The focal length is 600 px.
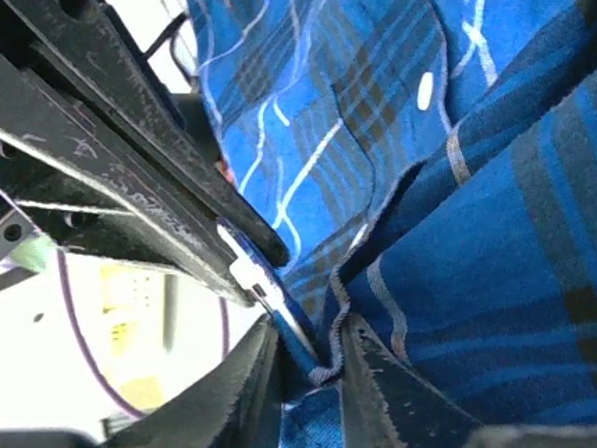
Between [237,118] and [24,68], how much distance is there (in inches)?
10.83

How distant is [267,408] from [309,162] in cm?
17.3

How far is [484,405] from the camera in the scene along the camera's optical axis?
13.2cm

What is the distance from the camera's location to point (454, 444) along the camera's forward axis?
0.223ft

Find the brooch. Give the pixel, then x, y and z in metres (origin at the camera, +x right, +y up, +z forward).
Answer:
(255, 280), at (-0.010, -0.013, 0.142)

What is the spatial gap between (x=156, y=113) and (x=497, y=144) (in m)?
0.082

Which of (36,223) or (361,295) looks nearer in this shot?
(361,295)

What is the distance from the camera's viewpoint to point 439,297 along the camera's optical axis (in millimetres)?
140

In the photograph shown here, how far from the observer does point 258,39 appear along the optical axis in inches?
16.15

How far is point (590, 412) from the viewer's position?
4.85 inches

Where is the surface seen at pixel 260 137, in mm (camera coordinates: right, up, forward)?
(-22, 51, 361)

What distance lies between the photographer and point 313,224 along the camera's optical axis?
277mm

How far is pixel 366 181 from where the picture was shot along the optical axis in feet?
0.787

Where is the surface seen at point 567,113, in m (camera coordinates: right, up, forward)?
(0.057, 0.023, 0.126)

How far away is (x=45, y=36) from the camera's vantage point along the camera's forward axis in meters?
0.143

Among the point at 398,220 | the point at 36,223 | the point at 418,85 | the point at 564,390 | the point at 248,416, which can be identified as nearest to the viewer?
the point at 248,416

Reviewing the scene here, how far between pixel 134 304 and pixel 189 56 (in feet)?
1.248
